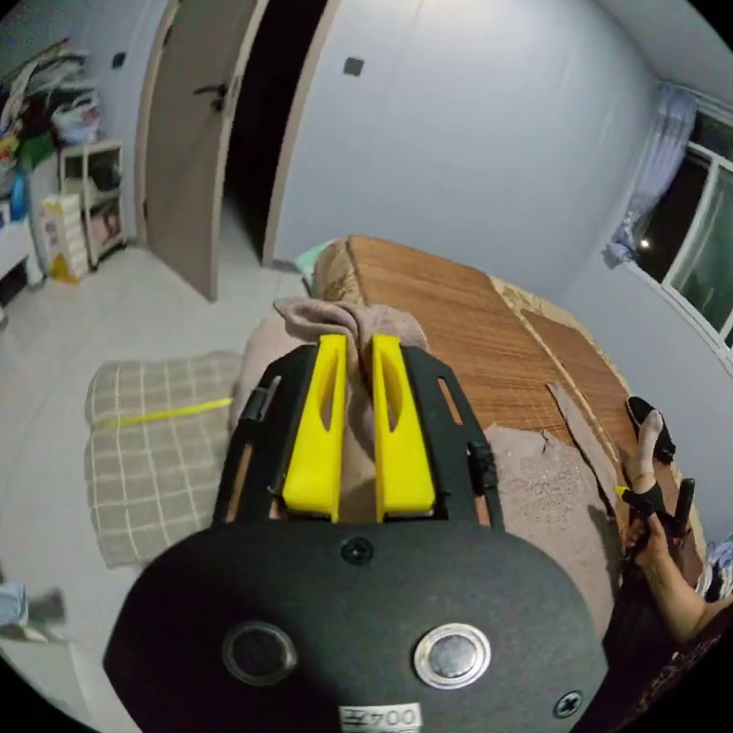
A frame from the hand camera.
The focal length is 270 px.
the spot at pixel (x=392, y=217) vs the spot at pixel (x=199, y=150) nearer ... The spot at pixel (x=199, y=150).
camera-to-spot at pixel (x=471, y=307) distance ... 1.14 m.
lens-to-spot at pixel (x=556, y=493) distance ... 0.57 m.
